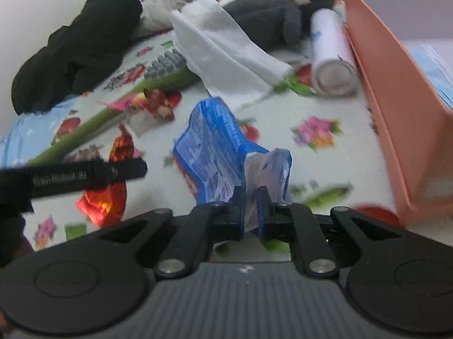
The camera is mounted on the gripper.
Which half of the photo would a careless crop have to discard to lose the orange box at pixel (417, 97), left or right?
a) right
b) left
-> a
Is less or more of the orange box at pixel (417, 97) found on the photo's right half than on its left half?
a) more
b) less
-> a
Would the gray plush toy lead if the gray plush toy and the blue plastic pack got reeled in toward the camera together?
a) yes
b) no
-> b
